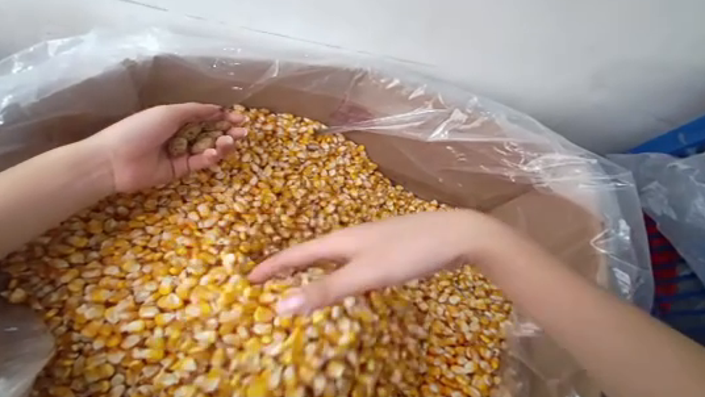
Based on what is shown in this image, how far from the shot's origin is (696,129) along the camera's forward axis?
44.8 cm

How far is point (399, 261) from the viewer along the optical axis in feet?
0.732

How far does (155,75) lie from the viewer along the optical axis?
288 millimetres

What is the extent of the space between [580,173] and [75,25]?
478 millimetres

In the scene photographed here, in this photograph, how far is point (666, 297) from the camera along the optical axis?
1.545 ft

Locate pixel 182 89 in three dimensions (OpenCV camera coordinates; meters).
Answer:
(-0.140, -0.118, 0.317)

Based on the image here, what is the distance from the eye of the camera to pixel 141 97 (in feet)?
1.017

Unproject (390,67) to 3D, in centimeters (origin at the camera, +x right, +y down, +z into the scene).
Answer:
(3.5, -16.3, 36.6)

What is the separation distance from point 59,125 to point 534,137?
14.95 inches

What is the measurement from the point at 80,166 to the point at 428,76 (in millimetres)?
304

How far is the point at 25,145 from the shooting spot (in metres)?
0.236

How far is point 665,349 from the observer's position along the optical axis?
0.683 feet

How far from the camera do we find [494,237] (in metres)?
0.224

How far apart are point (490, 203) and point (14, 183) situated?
1.405 ft

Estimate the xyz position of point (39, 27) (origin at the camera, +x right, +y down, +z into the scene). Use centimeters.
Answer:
(-28.4, -20.5, 33.0)

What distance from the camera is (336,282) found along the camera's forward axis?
0.226 metres
